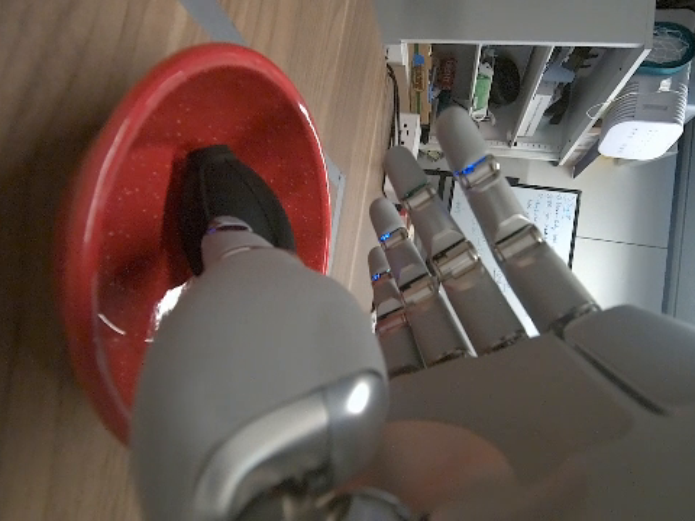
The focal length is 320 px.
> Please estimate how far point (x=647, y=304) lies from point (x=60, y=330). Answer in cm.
~279.3 cm
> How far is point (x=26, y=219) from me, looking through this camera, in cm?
~12.1 cm
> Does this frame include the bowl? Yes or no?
yes
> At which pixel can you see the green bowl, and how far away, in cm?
not found
